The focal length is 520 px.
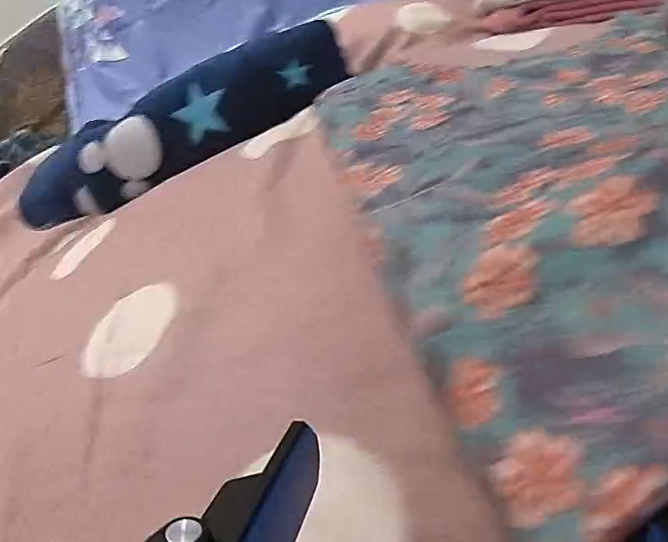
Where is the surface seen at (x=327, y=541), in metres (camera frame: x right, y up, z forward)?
(-0.005, -0.079, 0.137)

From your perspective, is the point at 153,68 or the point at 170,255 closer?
the point at 170,255

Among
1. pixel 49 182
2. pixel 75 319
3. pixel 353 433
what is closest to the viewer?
pixel 353 433

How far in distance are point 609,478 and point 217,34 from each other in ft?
3.720

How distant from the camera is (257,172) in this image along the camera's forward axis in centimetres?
35.5

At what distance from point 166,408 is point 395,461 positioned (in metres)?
0.113

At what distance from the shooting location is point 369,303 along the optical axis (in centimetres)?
20.7

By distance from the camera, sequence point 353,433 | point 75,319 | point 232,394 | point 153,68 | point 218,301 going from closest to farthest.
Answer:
point 353,433 < point 232,394 < point 218,301 < point 75,319 < point 153,68

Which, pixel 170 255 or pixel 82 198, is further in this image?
pixel 82 198

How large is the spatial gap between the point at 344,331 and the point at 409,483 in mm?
74

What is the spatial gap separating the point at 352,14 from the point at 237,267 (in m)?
0.595

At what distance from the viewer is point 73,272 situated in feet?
1.272

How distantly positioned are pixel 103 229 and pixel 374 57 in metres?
0.409

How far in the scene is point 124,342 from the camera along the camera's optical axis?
0.267 m

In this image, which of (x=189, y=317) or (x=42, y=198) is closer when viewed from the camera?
(x=189, y=317)

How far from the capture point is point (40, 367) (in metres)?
0.291

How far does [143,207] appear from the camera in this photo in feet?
1.358

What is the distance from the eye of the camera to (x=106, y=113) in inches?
40.08

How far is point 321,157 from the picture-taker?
0.331m

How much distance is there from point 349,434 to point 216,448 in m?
0.056

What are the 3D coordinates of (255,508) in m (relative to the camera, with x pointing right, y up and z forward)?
(-0.016, -0.043, 0.088)

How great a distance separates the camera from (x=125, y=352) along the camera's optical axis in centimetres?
25.8

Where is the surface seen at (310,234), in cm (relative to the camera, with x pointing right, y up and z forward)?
(-1.2, 1.9, 26.5)
